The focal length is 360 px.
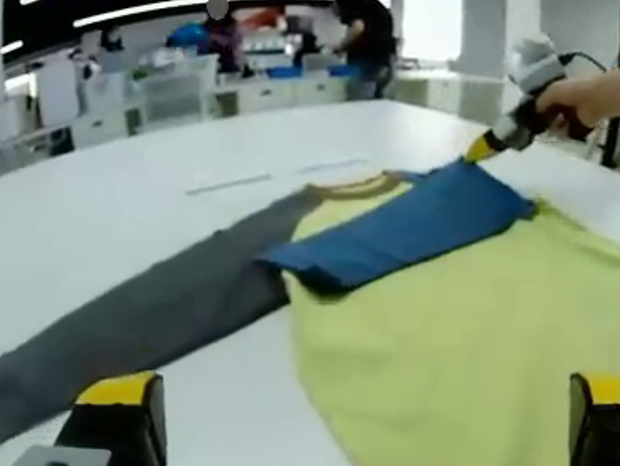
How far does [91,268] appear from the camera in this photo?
32.6cm

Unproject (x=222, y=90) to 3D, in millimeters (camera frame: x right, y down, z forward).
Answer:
(-608, -938, 2208)

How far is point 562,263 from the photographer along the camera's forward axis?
0.274 metres

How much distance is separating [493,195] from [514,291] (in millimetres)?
174

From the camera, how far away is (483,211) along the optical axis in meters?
0.363

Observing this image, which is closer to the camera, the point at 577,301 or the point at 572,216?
the point at 577,301

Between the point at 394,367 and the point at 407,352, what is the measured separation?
15 millimetres

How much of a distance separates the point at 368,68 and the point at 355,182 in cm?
216.3

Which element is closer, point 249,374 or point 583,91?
point 249,374

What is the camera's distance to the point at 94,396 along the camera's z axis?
0.083 meters

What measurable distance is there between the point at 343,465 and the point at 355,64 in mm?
2563

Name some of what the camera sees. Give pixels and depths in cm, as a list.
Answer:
- white table (116, 194): 51.8 cm
- yellow-green shirt (486, 355): 19.9 cm

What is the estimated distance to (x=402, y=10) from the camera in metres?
5.188

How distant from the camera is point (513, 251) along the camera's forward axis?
303 millimetres

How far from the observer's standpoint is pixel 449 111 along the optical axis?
2.931 meters

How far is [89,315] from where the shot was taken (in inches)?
10.18

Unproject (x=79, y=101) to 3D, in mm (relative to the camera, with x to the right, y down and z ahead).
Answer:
(-1580, -842, 1911)

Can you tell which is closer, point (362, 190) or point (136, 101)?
point (362, 190)
